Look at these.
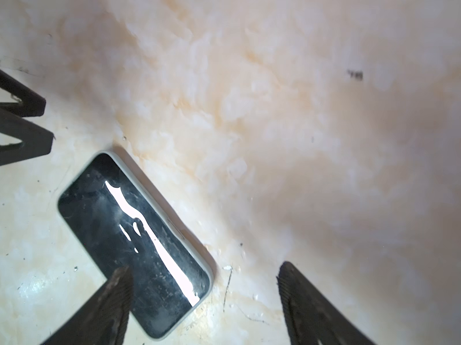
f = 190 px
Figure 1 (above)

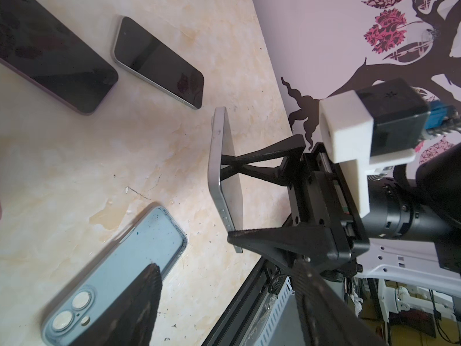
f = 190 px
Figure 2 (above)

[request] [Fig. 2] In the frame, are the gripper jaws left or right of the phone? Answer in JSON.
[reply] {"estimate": "right"}
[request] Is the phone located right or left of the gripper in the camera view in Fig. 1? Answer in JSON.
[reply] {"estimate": "left"}
